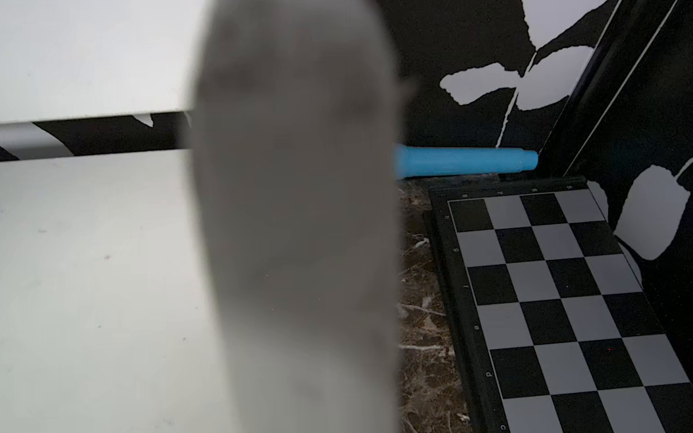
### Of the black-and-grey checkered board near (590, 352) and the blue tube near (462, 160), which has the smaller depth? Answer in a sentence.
Between the black-and-grey checkered board near (590, 352) and the blue tube near (462, 160), the lens is nearest to the black-and-grey checkered board.

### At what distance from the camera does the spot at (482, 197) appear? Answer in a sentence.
From the lens, the spot at (482, 197) is about 0.424 m away.

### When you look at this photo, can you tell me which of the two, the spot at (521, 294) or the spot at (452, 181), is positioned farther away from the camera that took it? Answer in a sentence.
Of the spot at (521, 294) and the spot at (452, 181), the one with the larger depth is the spot at (452, 181).

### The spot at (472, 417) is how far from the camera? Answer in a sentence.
In camera coordinates, the spot at (472, 417) has a depth of 0.328 m.

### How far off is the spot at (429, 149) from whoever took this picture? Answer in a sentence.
In camera coordinates, the spot at (429, 149) has a depth of 0.489 m.

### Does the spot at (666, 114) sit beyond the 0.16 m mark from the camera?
yes

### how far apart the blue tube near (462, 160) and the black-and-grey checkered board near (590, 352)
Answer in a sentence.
Between the blue tube near (462, 160) and the black-and-grey checkered board near (590, 352), the distance is 0.253 m.

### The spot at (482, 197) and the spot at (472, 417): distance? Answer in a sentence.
Measured point to point, the spot at (482, 197) and the spot at (472, 417) are 0.214 m apart.

